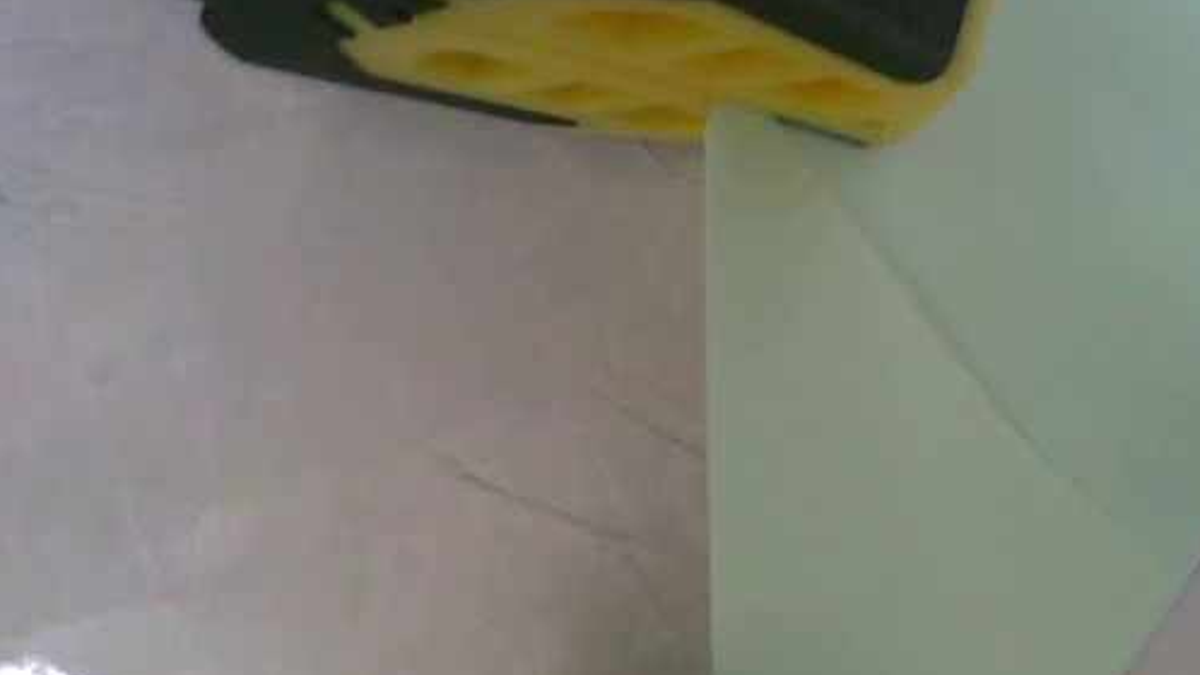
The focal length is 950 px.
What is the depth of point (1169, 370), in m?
0.130
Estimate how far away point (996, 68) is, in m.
0.134
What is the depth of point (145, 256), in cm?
12.5
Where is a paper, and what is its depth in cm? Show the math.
Pixel: (919, 649)
Opposite edges: (707, 239), (1196, 561)
Apparent span = sqrt((1196 - 707)**2 + (561 - 239)**2) = 585 px
Physical span ~ 7.9 cm
Depth = focal length * physical span / apparent span = 950 * 7.9 / 585 = 12.8 cm
